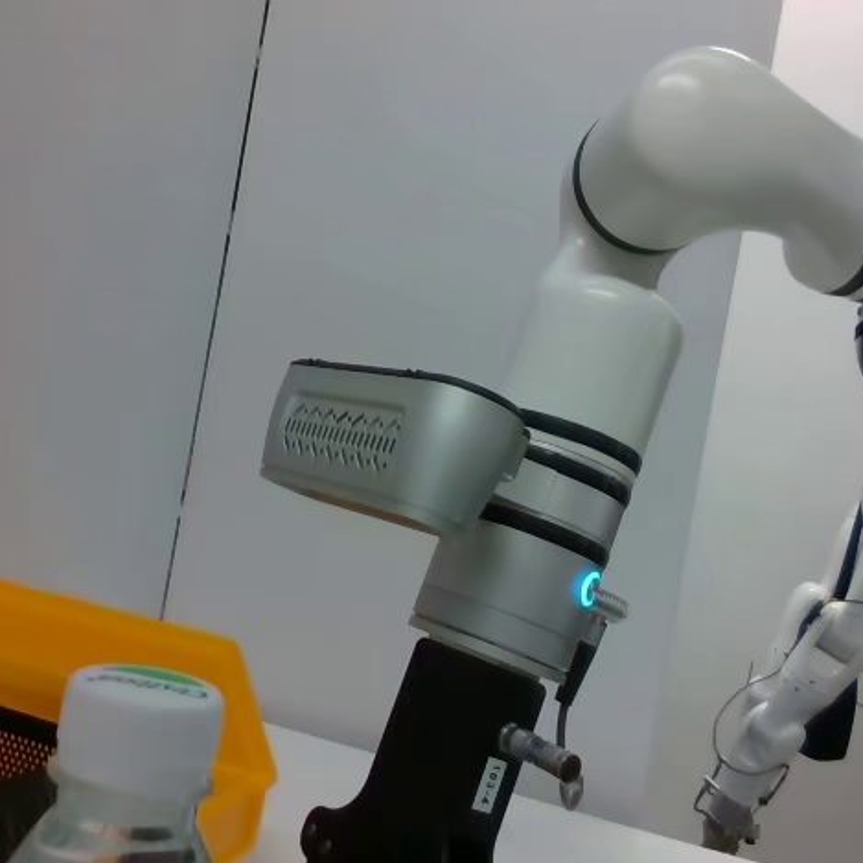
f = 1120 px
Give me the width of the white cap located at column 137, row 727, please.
about 3.1cm

